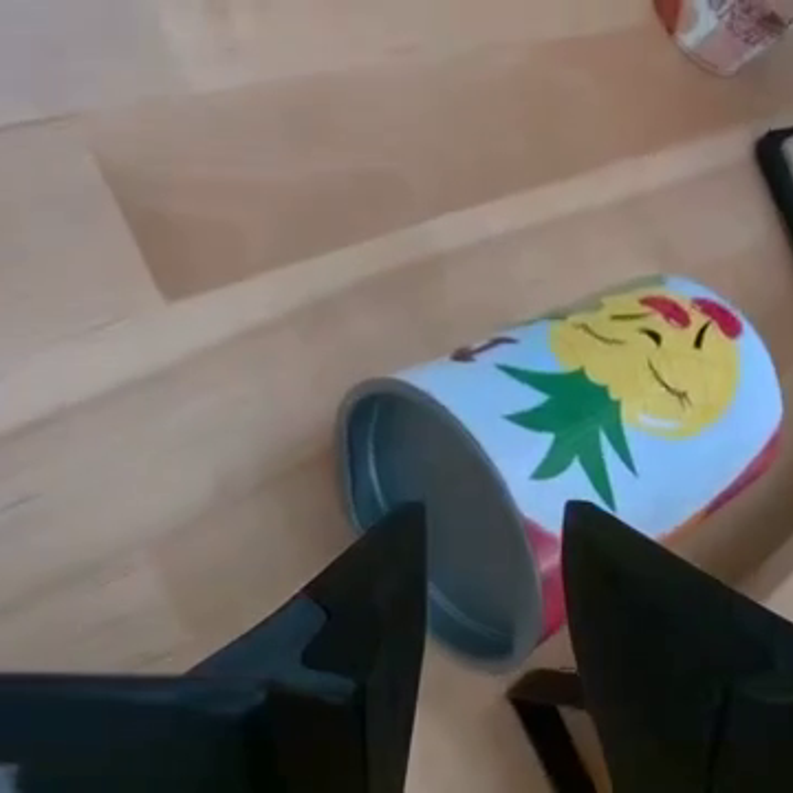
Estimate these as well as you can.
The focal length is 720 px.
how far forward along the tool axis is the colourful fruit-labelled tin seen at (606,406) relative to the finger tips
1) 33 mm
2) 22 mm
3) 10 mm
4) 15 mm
1) 33 mm
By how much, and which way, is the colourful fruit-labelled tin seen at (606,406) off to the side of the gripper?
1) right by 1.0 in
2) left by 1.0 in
1) right by 1.0 in
